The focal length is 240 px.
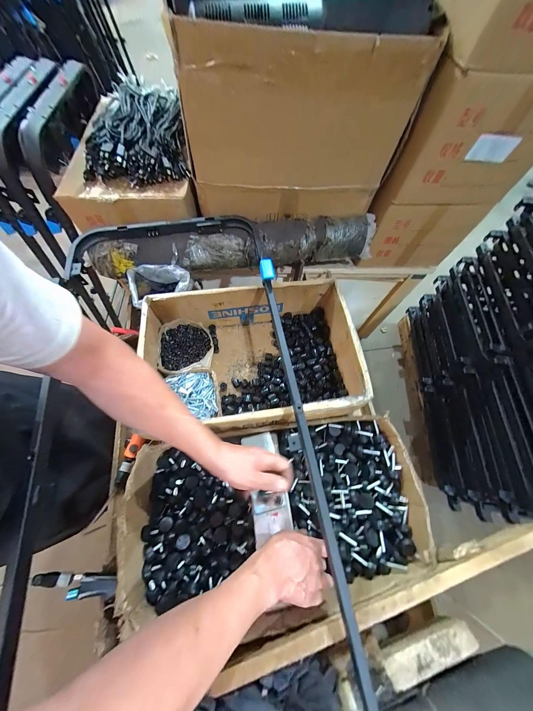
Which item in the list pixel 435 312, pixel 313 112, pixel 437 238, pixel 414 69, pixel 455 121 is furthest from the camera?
pixel 435 312

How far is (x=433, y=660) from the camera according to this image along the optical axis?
1.309 feet

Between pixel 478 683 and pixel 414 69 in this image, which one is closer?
pixel 478 683

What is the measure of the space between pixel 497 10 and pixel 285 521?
3.108ft

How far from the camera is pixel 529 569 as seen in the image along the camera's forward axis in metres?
1.123

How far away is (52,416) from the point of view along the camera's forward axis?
19.69 inches

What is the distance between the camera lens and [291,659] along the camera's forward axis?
0.353 metres

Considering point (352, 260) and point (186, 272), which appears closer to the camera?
point (186, 272)

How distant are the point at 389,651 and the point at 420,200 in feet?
3.333

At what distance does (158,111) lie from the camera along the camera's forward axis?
0.747 meters

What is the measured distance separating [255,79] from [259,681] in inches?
42.19

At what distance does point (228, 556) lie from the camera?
47.7 cm

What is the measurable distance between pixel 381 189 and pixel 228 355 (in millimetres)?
652

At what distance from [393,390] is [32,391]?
1700 millimetres

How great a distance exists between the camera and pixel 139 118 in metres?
0.712

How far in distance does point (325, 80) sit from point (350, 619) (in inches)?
37.39

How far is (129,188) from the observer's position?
26.03 inches

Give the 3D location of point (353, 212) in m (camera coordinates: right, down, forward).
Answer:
(0.269, -0.438, 0.722)

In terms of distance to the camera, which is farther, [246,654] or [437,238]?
[437,238]

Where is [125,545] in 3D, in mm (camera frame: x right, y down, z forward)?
(-263, 356, 440)

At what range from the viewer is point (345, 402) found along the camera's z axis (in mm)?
513

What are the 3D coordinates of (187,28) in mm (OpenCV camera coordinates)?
(-144, -596, 428)

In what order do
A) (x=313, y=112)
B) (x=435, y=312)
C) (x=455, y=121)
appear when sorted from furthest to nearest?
(x=435, y=312), (x=313, y=112), (x=455, y=121)
